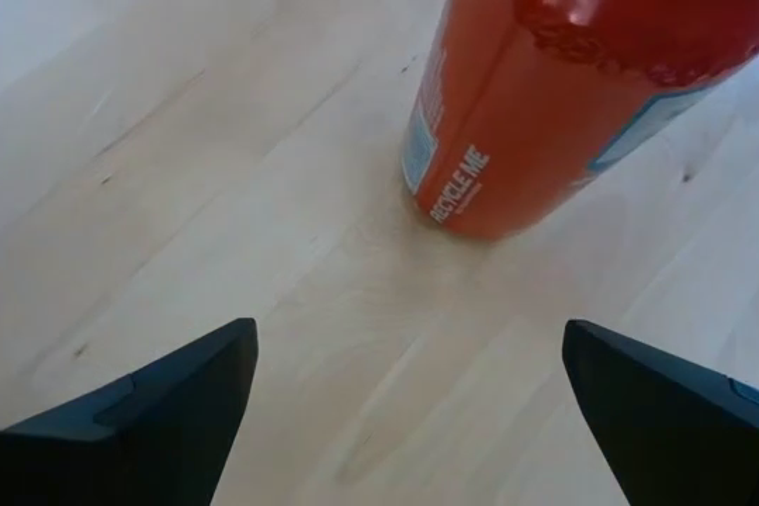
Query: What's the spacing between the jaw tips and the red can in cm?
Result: 6.5cm
